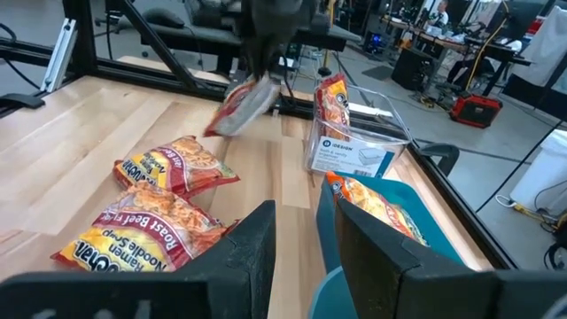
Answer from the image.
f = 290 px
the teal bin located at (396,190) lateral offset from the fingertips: Right: 142 millimetres
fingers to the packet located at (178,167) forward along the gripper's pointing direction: 207 millimetres
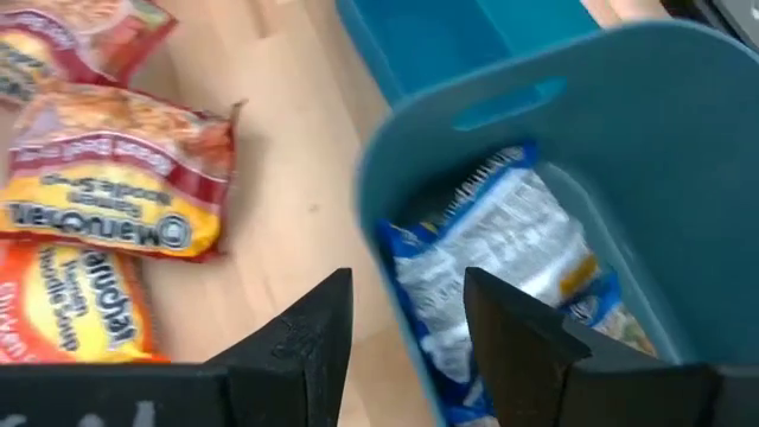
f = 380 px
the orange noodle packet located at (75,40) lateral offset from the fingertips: Left: 199 millimetres
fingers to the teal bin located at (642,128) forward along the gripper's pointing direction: 120 millimetres
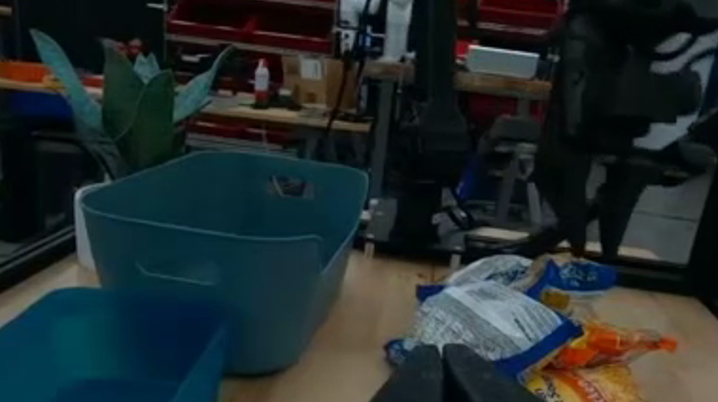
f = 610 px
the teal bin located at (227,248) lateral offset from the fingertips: Left: 124 millimetres
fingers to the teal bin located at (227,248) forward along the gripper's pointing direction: 299 millimetres
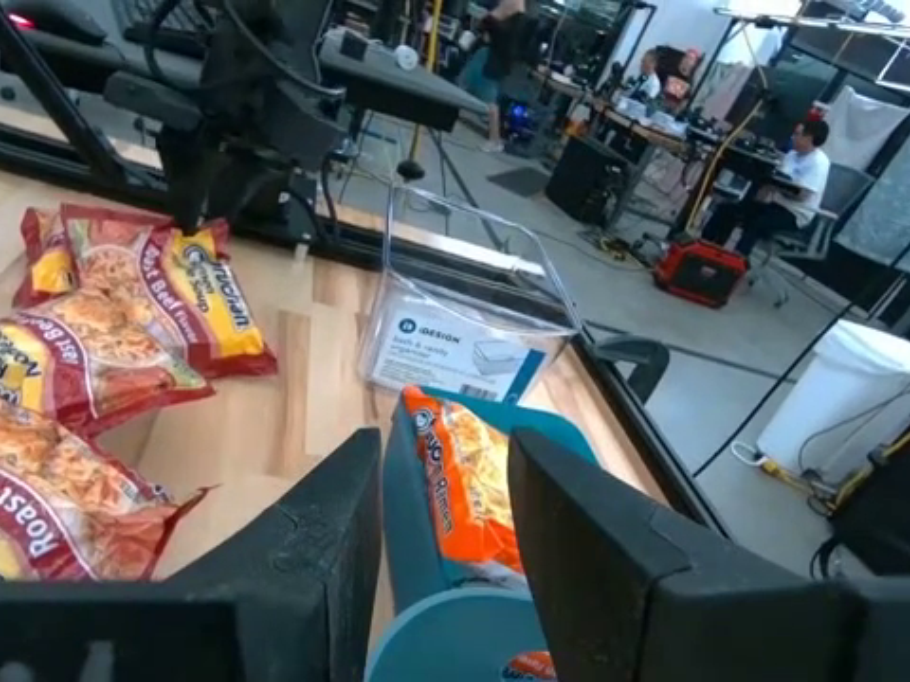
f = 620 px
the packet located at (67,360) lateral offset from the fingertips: Left: 174 millimetres
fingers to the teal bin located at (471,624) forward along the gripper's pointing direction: 51 millimetres
